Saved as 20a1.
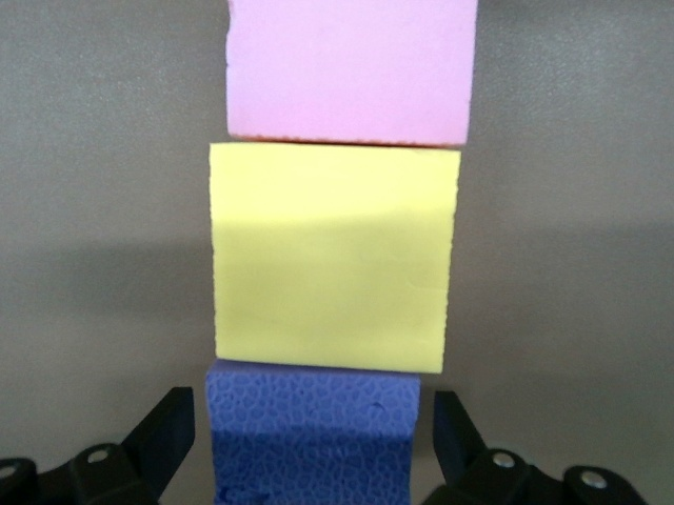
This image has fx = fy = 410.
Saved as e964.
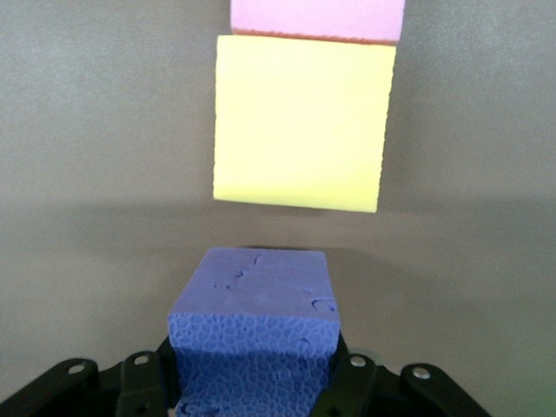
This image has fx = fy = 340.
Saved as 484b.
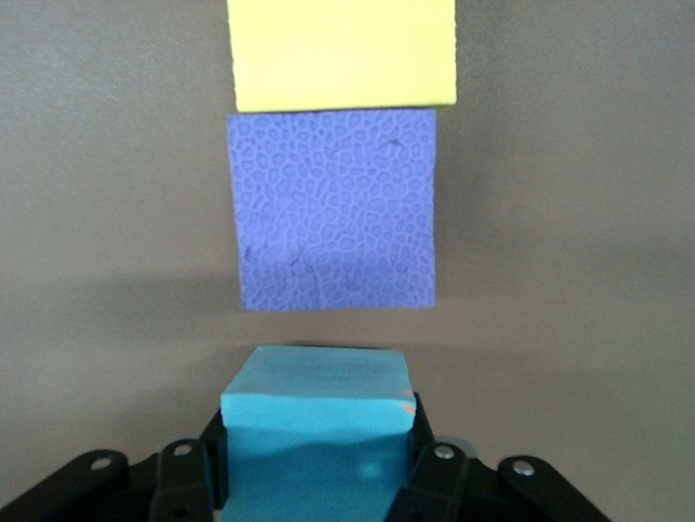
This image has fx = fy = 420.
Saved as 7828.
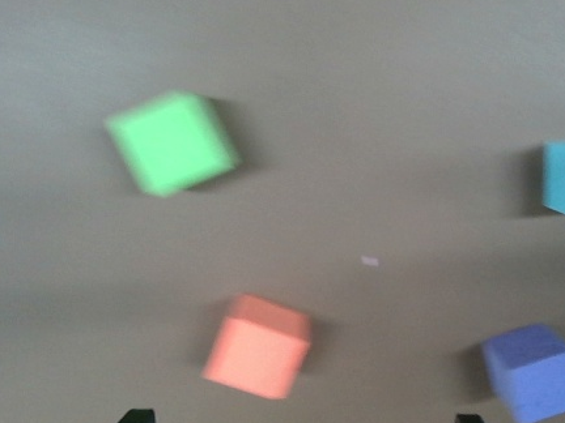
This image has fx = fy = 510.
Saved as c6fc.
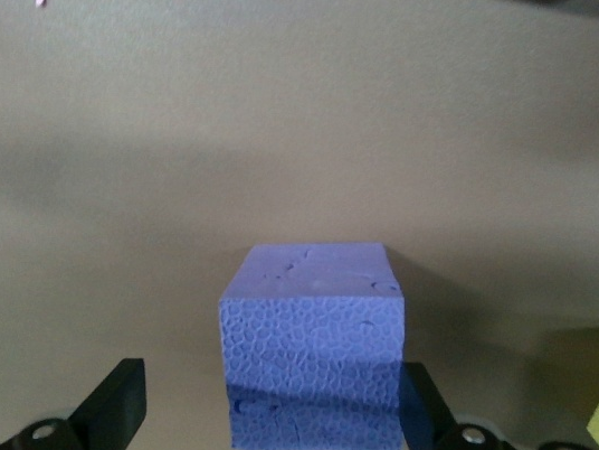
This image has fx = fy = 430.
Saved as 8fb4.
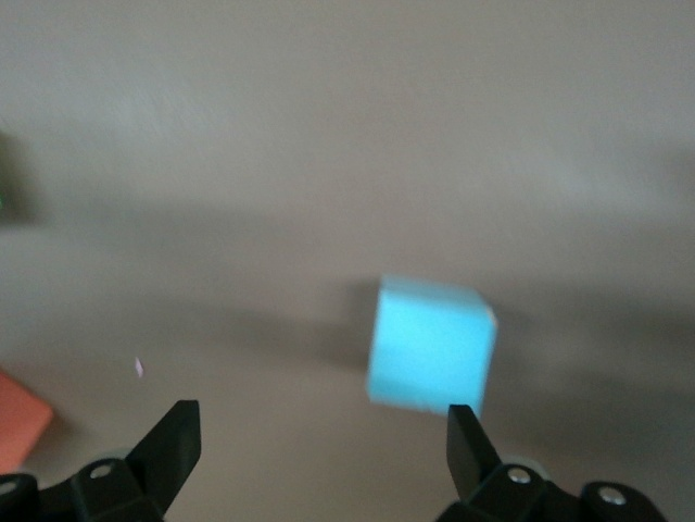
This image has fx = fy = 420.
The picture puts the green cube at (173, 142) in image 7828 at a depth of 381 millimeters.
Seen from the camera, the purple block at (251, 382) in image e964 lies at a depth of 120 millimeters.
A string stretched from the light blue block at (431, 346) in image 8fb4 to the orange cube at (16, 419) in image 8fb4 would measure 297 millimeters.
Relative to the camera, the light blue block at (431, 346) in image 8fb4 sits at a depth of 223 millimeters.
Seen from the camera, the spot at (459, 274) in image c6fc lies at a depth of 194 millimeters.
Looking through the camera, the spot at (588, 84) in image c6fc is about 170 millimeters away.
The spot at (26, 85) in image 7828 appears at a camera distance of 434 millimeters.
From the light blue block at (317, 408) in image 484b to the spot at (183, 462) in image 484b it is 39 millimeters.
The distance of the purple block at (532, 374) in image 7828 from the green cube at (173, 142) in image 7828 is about 350 millimeters.
